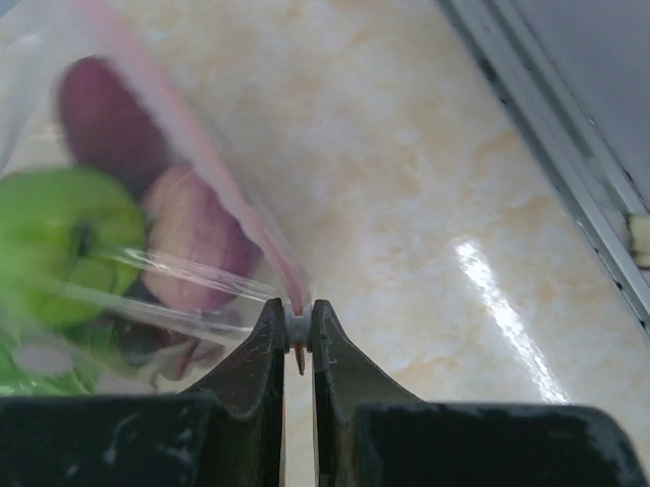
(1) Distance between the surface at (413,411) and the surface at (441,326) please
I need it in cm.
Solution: 30.5 centimetres
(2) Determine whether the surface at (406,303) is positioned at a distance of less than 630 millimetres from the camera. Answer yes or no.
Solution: yes
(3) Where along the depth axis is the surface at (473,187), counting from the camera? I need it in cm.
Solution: 32.2 centimetres
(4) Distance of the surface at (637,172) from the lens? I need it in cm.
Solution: 30.4 centimetres
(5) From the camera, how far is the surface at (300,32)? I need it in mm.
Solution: 347 millimetres
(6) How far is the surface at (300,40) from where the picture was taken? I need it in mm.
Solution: 347 millimetres
